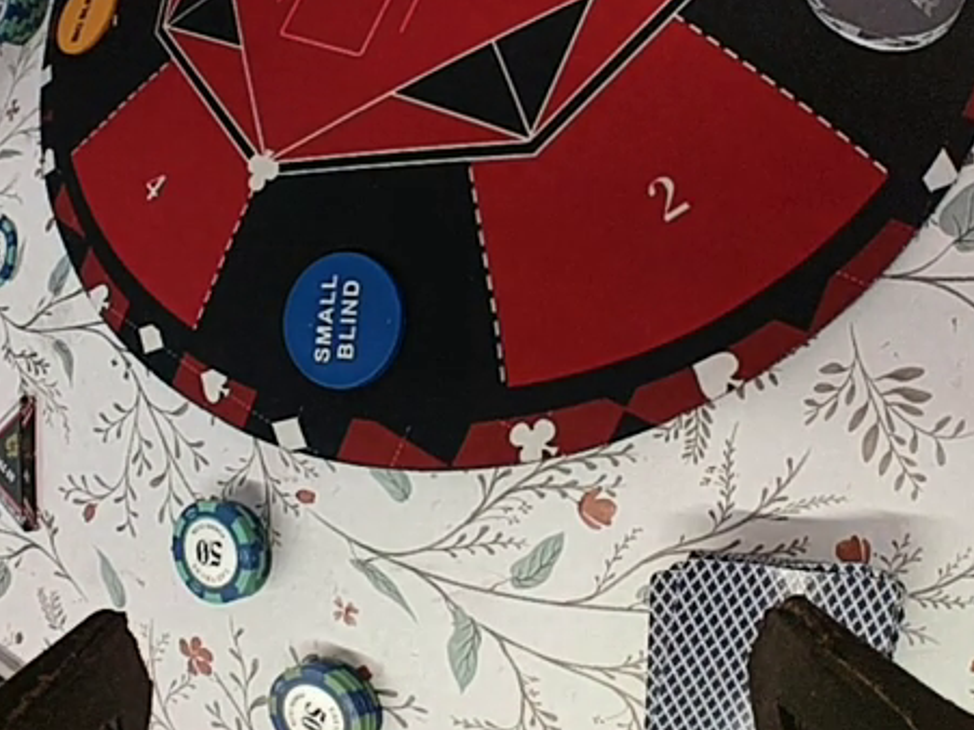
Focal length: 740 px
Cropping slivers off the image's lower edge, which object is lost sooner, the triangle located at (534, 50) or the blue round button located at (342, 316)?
the blue round button

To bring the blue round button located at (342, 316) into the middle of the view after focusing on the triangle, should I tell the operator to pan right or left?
left

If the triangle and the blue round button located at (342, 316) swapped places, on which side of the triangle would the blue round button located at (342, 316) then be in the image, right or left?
right

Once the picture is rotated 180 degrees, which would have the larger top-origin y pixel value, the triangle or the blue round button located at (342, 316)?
the triangle

